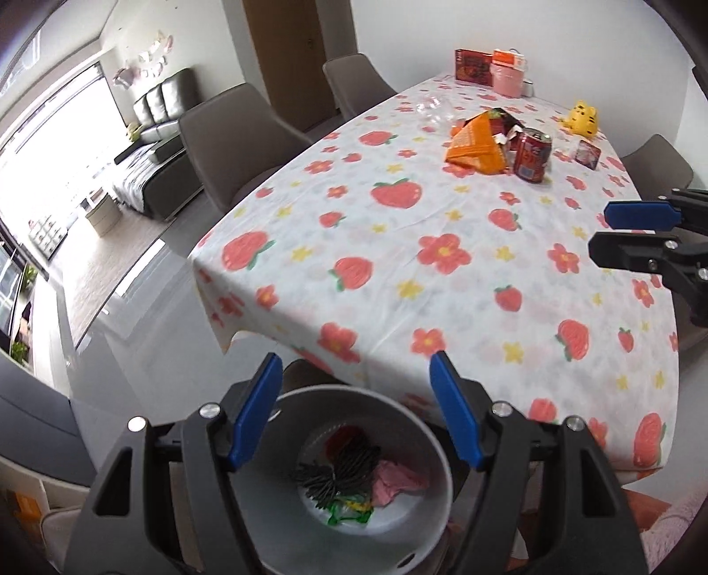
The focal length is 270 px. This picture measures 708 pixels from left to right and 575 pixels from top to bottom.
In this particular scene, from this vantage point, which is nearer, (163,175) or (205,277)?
(205,277)

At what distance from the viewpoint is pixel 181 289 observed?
1.388 metres

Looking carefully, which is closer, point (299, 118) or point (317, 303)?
point (317, 303)

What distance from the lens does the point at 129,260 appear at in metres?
1.646

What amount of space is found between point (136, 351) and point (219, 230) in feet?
4.515

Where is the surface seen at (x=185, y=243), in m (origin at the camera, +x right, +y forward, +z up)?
(-1.208, 1.631, 0.317)

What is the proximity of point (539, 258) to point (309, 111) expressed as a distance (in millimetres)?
2810

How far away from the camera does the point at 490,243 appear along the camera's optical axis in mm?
319

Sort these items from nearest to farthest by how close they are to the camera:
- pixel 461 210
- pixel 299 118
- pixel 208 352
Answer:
pixel 461 210 → pixel 208 352 → pixel 299 118

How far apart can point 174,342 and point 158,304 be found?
353mm

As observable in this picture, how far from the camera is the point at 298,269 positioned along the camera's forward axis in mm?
332

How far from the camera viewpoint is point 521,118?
0.588 meters

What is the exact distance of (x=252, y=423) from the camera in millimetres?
77

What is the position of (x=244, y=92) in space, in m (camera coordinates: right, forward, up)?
(-0.466, 0.841, 0.818)

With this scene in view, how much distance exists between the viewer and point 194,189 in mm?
1896

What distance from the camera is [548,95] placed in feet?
2.485

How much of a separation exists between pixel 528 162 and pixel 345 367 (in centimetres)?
44.2

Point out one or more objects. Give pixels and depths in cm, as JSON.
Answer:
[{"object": "flowered tablecloth", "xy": [398, 274], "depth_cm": 30.8}, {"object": "orange packet", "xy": [476, 146], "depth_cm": 39.5}]
